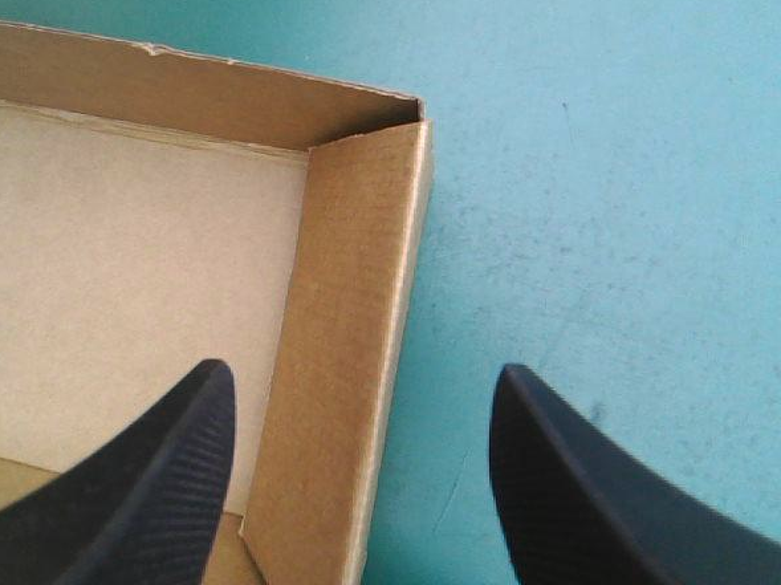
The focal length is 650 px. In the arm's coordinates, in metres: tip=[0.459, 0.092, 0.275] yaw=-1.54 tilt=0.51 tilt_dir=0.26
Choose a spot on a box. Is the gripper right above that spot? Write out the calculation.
Box: pixel (151, 207)
Going straight down, the gripper lands at: (391, 375)
Gap right in the image ≈ -0.130 m
Gap up in the image ≈ 0.072 m
Image right, in the arm's axes = (cos(yaw), sin(yaw)) = (cos(-1.54), sin(-1.54)) = (0.031, -1.000)
Image up, in the arm's axes = (-sin(yaw), cos(yaw)) = (1.000, 0.031)
Move = gap right × image right + gap up × image up = -0.130 × (0.031, -1.000) + 0.072 × (1.000, 0.031) = (0.068, 0.132) m
Goal = tip + move = (0.459, 0.092) + (0.068, 0.132) = (0.527, 0.224) m
Length of the move = √(0.068² + 0.132²) = 0.148 m
Lined up (within 0.02 m)? 0.148 ≥ 0.02, so no
